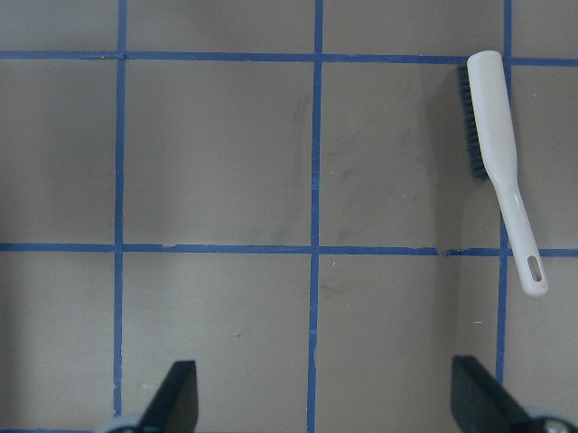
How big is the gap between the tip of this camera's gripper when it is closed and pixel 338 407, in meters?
0.419

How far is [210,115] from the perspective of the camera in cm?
52.0

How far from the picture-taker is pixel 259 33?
0.517 metres

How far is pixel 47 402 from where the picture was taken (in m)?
0.528

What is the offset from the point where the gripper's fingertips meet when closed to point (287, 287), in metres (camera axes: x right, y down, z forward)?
(-0.019, 0.033, 0.368)

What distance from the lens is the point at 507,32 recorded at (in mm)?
519

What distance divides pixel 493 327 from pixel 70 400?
54.6cm

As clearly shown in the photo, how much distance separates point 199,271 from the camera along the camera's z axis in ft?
1.724

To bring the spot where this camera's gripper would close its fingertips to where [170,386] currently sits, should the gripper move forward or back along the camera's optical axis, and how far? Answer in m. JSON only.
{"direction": "back", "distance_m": 0.035}

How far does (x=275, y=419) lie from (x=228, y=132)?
0.370 meters

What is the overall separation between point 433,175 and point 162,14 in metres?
0.392

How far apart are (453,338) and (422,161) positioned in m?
0.230

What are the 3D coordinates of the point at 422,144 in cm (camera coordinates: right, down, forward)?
(16.0, -8.7, 52.3)

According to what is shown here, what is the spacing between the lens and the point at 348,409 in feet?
1.746

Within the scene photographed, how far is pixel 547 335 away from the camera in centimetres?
53.2

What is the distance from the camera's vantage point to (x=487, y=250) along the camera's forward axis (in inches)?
20.80

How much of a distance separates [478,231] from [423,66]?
0.219 meters

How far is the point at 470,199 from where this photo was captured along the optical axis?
0.526 m

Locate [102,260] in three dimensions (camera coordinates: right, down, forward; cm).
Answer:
(-24.1, 5.8, 52.3)

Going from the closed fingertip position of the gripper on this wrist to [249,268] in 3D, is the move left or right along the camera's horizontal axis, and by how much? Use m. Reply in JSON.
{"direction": "left", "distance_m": 0.067}

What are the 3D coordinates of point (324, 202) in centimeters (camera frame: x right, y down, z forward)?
(3.8, -1.4, 52.4)

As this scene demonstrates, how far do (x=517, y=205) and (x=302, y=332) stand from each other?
0.965 feet
